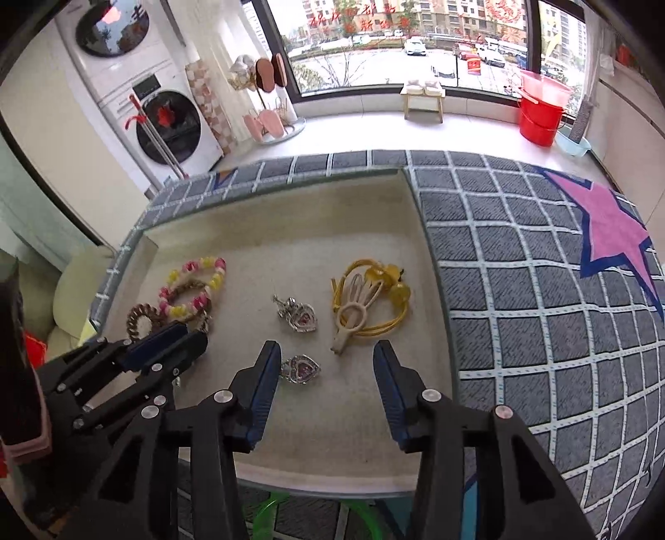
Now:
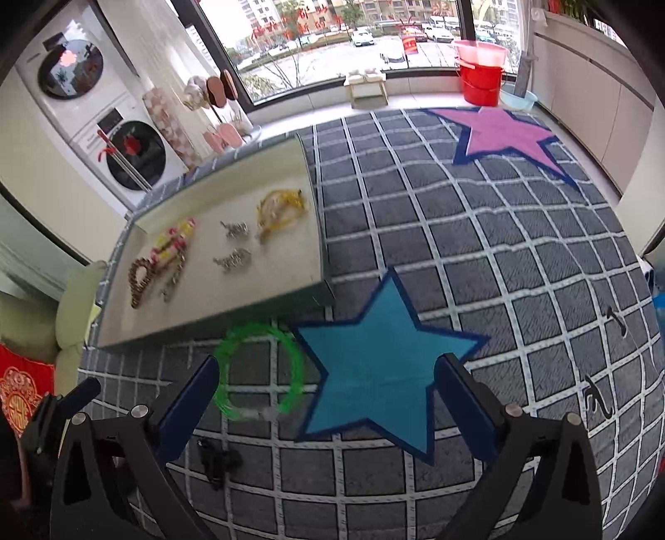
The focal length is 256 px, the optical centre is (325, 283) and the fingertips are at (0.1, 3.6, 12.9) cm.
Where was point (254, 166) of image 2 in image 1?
[327, 201]
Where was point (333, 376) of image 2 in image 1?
out of view
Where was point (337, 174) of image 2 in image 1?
[450, 251]
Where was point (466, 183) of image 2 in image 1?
[594, 310]
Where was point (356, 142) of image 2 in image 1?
[471, 200]
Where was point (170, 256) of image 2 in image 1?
[186, 316]
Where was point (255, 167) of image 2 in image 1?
[329, 201]
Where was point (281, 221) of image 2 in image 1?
[372, 324]
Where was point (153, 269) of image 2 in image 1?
[162, 322]
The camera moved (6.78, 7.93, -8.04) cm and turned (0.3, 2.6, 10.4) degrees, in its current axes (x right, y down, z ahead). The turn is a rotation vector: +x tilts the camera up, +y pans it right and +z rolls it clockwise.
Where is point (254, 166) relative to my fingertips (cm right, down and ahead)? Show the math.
Same point in image 1: (327, 201)
Lens distortion: too large to triangulate
Estimated depth ≈ 28.2 cm
Right of the camera ≈ -8.7 cm
Down from the camera ≈ -14.4 cm
Offset = (right, down, depth) - fingertips = (-8.7, -14.4, 28.2) - (0.1, 3.6, 12.9) = (-8.8, -18.0, 15.3) cm
Would the fingertips close on that exact spot? no
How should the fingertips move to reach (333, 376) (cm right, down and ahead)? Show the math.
Same point in image 1: out of view, so can't triangulate
Estimated depth ≈ 16.1 cm
Right of the camera ≈ 0.5 cm
Down from the camera ≈ 6.1 cm
Offset = (right, down, depth) - fingertips = (0.5, 6.1, 16.1) - (0.1, 3.6, 12.9) = (0.4, 2.5, 3.2) cm
Would the fingertips close on that exact spot? no
